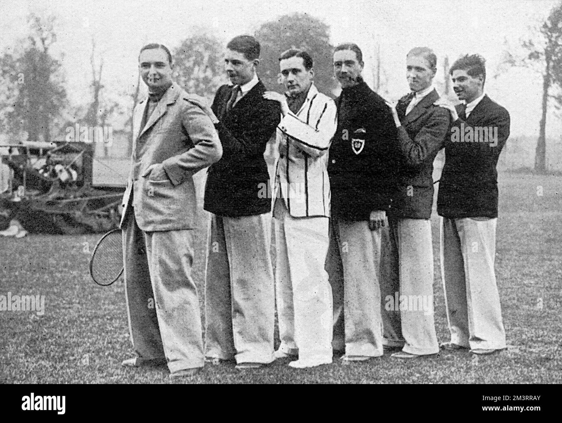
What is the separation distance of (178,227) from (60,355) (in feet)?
4.10

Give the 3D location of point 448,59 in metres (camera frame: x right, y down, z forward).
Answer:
(1.16, -1.06, 5.47)

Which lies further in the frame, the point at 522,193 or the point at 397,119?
the point at 522,193

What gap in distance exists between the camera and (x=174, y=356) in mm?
4641

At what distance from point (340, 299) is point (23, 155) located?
741cm

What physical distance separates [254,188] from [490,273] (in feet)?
5.63

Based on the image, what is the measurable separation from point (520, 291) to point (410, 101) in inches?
83.2

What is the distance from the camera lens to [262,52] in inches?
225

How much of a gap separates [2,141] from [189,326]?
241 inches

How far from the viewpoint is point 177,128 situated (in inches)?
184

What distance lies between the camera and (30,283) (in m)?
7.37

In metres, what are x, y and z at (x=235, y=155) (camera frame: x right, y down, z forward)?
(-0.28, -0.34, 4.89)

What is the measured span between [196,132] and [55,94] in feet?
8.78

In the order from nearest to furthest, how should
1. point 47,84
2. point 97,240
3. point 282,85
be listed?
point 282,85, point 47,84, point 97,240

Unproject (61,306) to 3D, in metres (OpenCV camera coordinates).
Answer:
(-1.82, 0.79, 6.52)

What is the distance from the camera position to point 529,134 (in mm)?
5945

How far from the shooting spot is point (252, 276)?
4934 mm

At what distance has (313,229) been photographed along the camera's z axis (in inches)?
196

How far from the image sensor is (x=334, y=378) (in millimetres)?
4812

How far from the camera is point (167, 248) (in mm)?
4605

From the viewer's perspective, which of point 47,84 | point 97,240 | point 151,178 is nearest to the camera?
point 151,178

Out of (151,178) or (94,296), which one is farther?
(94,296)

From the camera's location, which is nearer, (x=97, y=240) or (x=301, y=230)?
(x=301, y=230)
